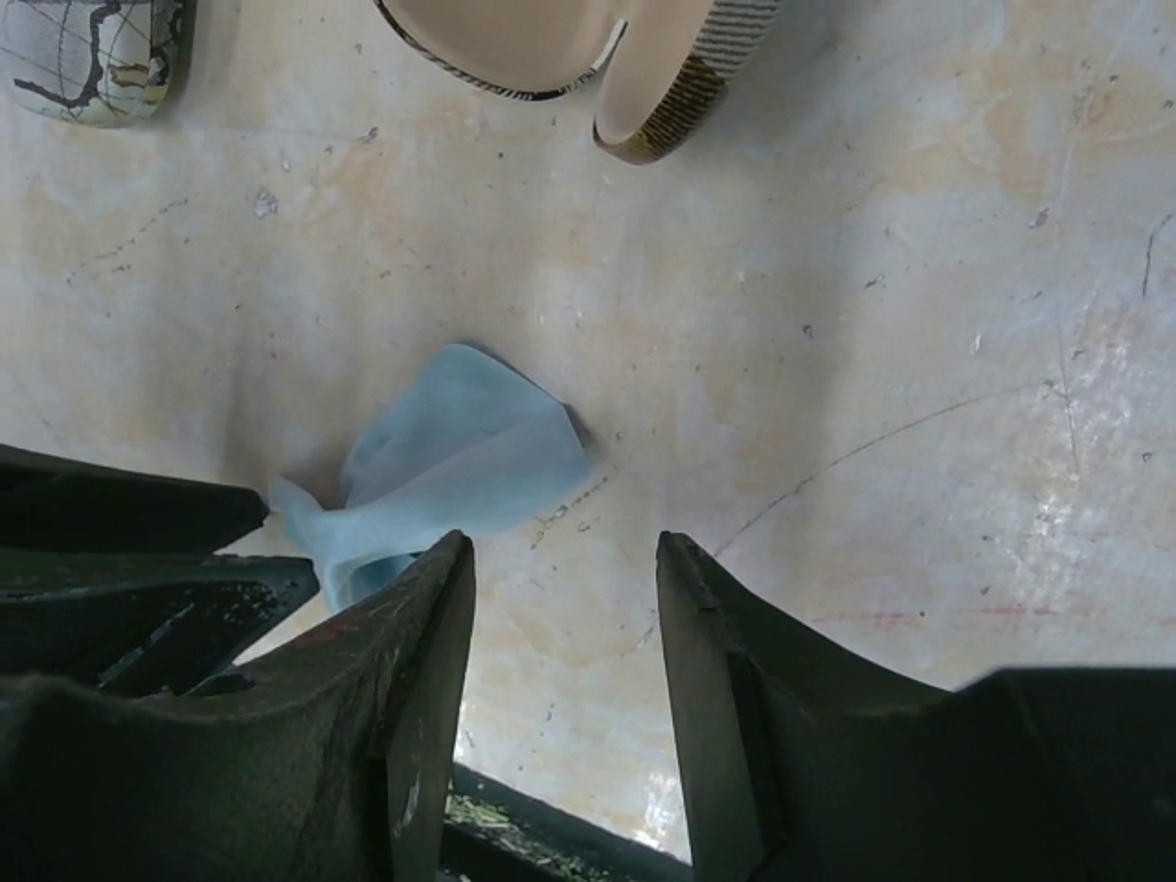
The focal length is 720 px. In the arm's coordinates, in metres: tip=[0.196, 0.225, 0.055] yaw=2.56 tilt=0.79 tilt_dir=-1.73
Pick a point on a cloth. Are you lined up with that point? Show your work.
Cloth: pixel (462, 469)
Spot straight below the gripper: (638, 497)
Error right in the picture ~ -0.044 m
Error up in the picture ~ 0.007 m
Picture right, in the arm's axes = (cos(yaw), sin(yaw)) = (cos(2.56), sin(2.56)) = (-0.836, 0.549)
Picture up, in the arm's axes = (-sin(yaw), cos(yaw)) = (-0.549, -0.836)
Move = error right * picture right + error up * picture up = -0.044 * (-0.836, 0.549) + 0.007 * (-0.549, -0.836) = (0.033, -0.030) m
Target = tip + move = (0.196, 0.225) + (0.033, -0.030) = (0.229, 0.195) m
Length of the move = sqrt(0.033**2 + (-0.030)**2) = 0.045 m
Lined up (within 0.02 m)? 0.045 >= 0.02, so no
